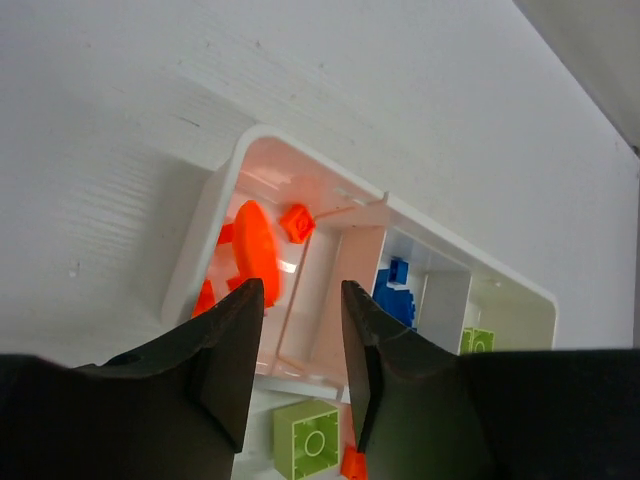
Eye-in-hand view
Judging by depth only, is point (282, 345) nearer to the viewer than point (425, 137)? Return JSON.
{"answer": true}
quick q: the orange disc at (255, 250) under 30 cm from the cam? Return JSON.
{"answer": true}
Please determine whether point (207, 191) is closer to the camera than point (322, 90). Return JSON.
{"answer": true}
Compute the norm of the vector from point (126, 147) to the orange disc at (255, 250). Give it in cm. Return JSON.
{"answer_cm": 7.6}
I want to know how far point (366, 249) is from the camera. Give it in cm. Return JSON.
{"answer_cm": 22.1}
